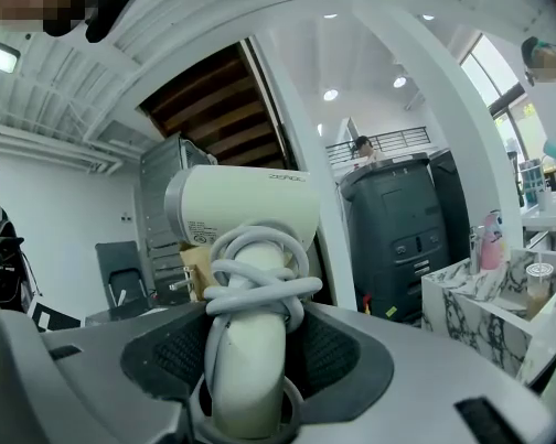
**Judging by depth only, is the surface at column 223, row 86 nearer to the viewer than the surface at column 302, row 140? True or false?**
False

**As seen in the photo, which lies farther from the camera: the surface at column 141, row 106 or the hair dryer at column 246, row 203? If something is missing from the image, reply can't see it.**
The surface at column 141, row 106

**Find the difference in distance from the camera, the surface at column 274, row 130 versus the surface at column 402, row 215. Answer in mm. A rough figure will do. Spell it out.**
Nine hundred ninety-one millimetres

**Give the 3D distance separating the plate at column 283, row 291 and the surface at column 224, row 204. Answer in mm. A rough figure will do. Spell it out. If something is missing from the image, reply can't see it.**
can't see it

